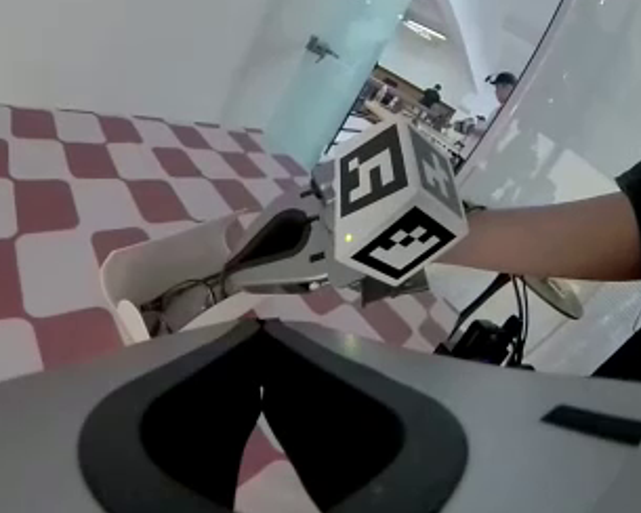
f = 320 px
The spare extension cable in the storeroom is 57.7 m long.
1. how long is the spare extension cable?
57.7 m
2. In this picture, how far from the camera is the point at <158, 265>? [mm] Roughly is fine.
It's roughly 277 millimeters from the lens.
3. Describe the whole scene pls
Dark gripper fingers fill the bottom of the frame, over a red and white checkered surface. Past them, a second gripper topped with a cube of black and white markers is next to a white container with dark cables inside, and someone's arm comes in from the right. In the background there's a glass panel or door and a room with people in it.
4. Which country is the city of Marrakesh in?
Morocco
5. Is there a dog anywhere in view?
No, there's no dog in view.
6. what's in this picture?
A gripper-mounted camera view of a red and white checkered surface, with a second gripper carrying a marker cube reaching over a white container that has cables in it.
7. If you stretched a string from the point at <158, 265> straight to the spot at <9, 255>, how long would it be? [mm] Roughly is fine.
140 millimeters or so.
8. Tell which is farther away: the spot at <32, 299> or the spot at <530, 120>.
Looks like the spot at <530, 120>.
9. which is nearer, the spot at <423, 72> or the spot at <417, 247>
Looks like the spot at <417, 247>.
